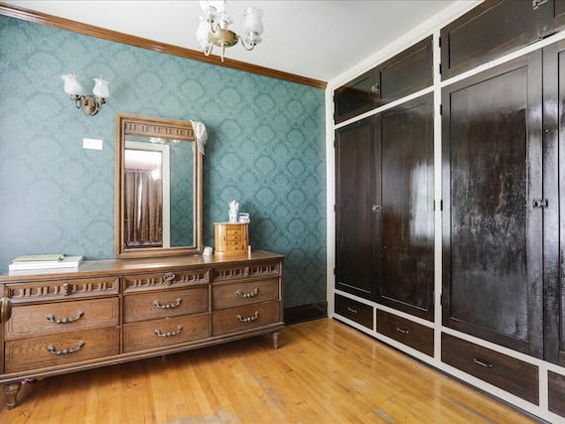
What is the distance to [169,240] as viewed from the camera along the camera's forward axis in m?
2.76

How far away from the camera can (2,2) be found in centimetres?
215

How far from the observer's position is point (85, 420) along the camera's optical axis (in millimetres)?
1755

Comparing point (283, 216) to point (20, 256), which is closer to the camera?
point (20, 256)

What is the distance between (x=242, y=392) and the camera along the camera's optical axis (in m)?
2.09

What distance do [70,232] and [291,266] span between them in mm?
2180

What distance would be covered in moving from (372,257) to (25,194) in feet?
10.0

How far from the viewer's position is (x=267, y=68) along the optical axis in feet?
10.7

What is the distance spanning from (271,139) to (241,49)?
36.8 inches

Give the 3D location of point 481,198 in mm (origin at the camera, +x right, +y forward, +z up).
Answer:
(1371, 2156, 96)

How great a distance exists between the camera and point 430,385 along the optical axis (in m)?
2.23

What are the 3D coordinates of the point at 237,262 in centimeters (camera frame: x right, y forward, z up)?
(-39, 257, -43)

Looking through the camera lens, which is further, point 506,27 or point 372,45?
point 372,45

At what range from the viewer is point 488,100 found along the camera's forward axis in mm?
2135

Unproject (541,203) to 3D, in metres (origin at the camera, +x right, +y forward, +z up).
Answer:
(1.52, 1.85, 0.05)

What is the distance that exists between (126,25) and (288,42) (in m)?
1.39

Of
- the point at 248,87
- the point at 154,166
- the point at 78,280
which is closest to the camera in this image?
the point at 78,280

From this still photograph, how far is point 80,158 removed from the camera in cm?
244

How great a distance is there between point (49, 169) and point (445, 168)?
3.13m

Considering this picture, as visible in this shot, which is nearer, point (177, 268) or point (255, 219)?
point (177, 268)

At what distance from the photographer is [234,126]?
314 cm

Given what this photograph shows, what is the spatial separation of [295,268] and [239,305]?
1.06 m

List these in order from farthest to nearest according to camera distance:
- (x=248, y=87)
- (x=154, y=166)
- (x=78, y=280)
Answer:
(x=248, y=87) > (x=154, y=166) > (x=78, y=280)
